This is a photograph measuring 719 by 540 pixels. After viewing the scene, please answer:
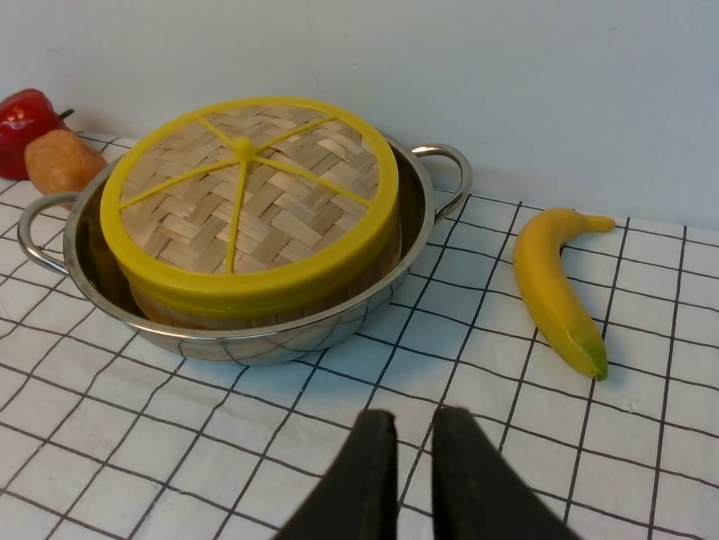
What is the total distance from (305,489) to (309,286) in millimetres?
129

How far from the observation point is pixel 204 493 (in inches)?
17.07

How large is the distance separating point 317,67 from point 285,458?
352 millimetres

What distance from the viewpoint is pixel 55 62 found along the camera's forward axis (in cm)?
72.3

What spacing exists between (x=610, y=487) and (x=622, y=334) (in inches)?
5.17

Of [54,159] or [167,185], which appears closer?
[167,185]

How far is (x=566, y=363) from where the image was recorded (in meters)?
0.484

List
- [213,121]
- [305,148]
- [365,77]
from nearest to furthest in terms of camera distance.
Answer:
[305,148] → [213,121] → [365,77]

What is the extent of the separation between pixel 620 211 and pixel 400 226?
0.221 metres

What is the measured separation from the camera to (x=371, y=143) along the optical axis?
53.8cm

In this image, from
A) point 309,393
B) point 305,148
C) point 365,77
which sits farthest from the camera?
point 365,77

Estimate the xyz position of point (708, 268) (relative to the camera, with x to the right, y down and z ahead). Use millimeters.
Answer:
(286, -2, 547)

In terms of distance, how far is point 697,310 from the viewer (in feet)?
1.682

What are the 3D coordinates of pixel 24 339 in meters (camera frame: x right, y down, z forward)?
(-0.260, 0.054, 0.543)

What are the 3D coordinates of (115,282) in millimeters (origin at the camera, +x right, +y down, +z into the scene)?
(-178, 9, 509)

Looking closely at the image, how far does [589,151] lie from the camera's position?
1.900 ft

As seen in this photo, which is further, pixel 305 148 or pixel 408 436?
pixel 305 148

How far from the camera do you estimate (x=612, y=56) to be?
0.522 m

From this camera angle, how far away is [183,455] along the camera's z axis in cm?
45.5

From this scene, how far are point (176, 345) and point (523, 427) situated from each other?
0.779ft

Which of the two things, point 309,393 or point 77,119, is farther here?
point 77,119

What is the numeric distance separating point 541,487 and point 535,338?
0.124m

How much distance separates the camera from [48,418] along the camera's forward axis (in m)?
0.487
